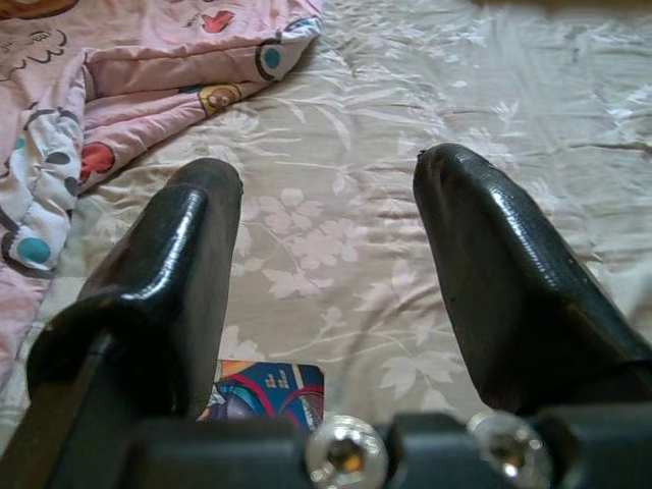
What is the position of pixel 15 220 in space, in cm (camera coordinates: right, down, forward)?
(-31.0, -1.9, 40.7)

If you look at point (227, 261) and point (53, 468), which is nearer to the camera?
point (53, 468)

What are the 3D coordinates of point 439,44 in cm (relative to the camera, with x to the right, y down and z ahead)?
(21.7, -36.4, 75.5)

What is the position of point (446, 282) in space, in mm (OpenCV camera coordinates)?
(25, 9, 84)

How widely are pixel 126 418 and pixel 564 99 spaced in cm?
77.7

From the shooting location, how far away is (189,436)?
0.05m

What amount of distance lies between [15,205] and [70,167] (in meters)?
0.07

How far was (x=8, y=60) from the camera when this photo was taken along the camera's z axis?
24.24 inches

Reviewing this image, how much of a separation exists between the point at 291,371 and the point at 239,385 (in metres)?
0.05

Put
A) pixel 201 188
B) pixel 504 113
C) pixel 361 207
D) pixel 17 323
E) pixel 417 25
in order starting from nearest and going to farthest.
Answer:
pixel 201 188, pixel 17 323, pixel 361 207, pixel 504 113, pixel 417 25

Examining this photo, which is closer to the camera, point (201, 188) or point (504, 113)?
point (201, 188)

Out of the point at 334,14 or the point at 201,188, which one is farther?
the point at 334,14

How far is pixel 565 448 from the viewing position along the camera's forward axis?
0.05 metres

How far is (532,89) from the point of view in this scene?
2.207 feet

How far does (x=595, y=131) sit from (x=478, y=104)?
17.7 cm

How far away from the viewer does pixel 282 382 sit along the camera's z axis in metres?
0.35

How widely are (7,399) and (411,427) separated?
413 mm

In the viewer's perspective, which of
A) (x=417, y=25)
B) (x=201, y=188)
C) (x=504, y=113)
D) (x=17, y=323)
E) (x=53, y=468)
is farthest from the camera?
(x=417, y=25)

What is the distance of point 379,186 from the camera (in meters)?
0.52

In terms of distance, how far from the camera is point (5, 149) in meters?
0.46

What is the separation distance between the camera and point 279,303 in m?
0.41

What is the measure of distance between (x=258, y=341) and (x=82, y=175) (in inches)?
11.62

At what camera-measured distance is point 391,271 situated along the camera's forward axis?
439 millimetres
